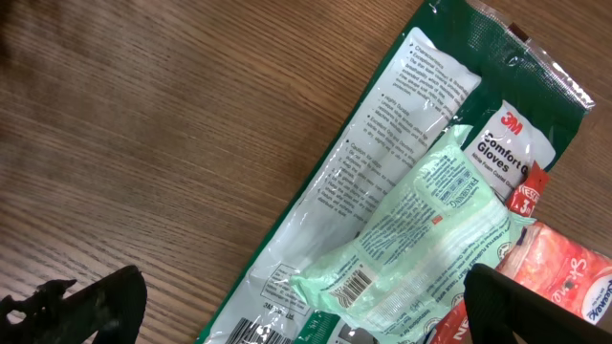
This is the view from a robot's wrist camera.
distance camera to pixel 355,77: 0.19 meters
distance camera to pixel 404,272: 0.16 meters
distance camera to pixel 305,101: 0.19 meters
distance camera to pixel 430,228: 0.16 meters
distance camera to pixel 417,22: 0.18 meters
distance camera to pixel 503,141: 0.19 meters
